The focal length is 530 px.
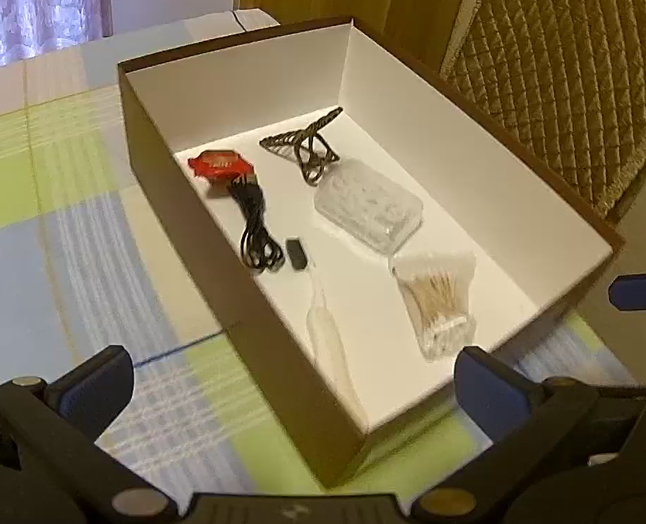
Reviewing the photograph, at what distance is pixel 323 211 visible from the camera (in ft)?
1.522

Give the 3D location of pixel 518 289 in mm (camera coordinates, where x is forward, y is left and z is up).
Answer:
(445, -174, -26)

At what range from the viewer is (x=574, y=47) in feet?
2.392

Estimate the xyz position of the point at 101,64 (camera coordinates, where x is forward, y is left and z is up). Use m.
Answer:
(0.569, 0.270, 0.240)

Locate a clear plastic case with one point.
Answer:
[369,204]

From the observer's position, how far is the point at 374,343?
15.58 inches

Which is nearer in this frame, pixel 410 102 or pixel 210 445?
pixel 210 445

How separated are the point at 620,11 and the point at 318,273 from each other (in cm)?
63.7

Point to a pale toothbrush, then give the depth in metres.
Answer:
(330,347), 0.384 metres

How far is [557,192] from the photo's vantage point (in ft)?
1.221

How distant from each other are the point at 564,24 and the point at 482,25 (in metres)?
0.169

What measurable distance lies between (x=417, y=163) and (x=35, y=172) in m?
0.374

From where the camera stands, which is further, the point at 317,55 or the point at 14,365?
the point at 317,55

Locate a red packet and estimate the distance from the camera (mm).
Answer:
[222, 164], 437 mm

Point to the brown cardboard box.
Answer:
(235, 298)

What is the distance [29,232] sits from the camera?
406 millimetres

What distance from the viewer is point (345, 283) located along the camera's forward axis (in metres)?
0.427

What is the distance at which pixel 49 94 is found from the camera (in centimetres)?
52.2

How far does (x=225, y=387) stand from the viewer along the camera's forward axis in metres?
0.358

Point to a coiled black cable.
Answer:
[259,234]

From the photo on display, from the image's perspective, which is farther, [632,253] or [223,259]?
[632,253]

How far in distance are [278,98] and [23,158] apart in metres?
0.268
